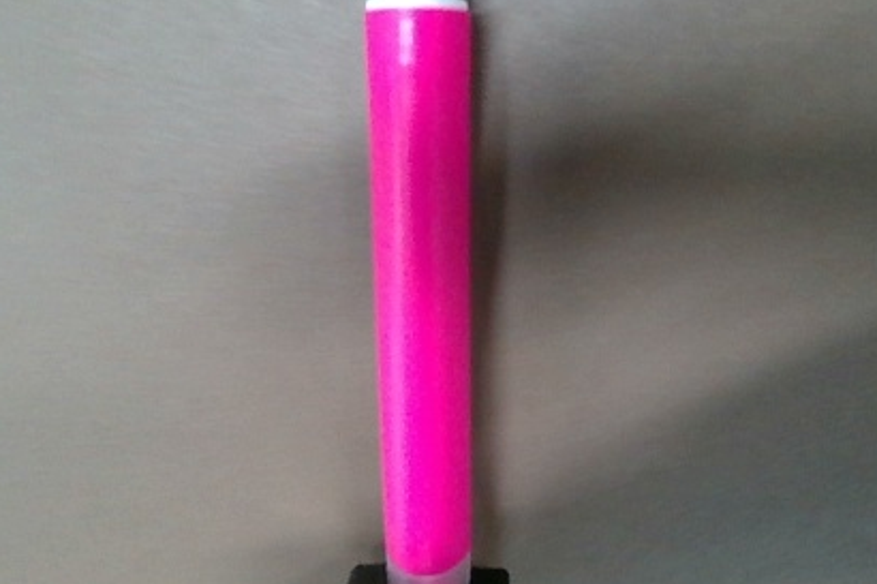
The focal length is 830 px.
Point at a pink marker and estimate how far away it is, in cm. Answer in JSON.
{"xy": [418, 16], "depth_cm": 11.8}
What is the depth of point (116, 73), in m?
0.141
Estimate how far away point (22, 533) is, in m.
0.177
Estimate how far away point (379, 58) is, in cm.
12.2
